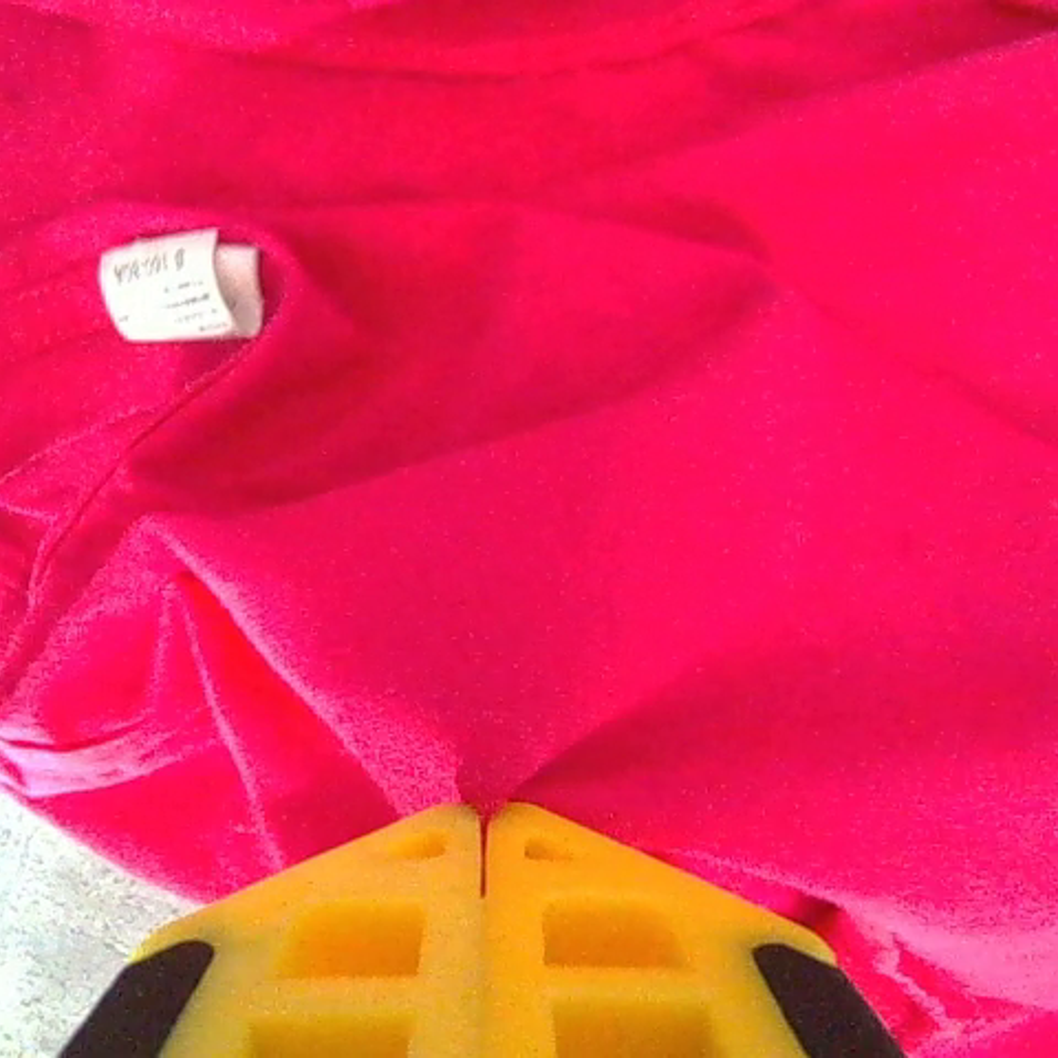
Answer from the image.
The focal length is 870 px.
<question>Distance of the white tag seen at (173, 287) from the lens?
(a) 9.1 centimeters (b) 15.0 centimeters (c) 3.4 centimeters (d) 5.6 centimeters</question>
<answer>(b) 15.0 centimeters</answer>
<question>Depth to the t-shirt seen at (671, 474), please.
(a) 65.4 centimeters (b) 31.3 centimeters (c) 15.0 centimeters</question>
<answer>(c) 15.0 centimeters</answer>
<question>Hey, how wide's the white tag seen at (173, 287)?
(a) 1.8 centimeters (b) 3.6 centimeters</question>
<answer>(a) 1.8 centimeters</answer>
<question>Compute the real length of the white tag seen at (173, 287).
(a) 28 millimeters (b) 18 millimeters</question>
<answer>(a) 28 millimeters</answer>
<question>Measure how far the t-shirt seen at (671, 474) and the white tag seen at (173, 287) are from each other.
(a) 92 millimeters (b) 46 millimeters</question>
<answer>(a) 92 millimeters</answer>
